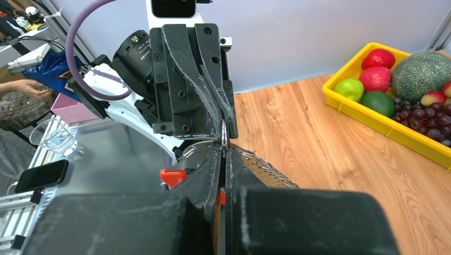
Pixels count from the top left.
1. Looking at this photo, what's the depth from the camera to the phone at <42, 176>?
64.4 cm
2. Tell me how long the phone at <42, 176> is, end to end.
14.8 cm
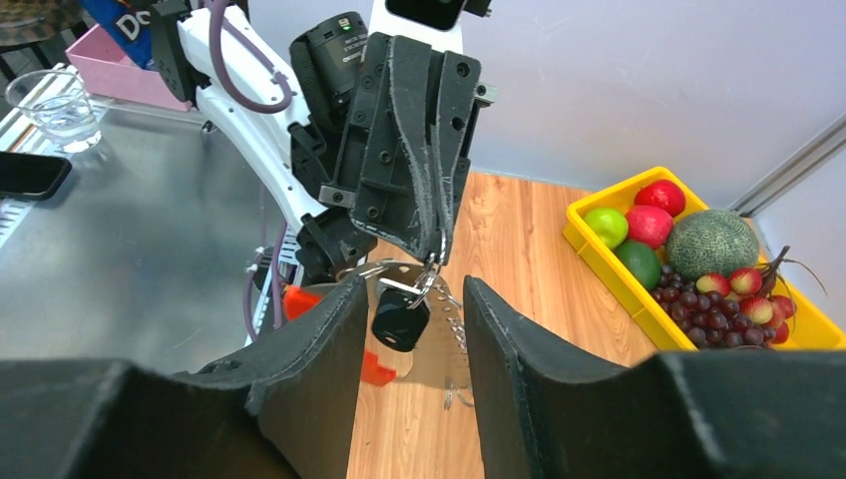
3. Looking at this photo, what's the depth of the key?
16.6 cm
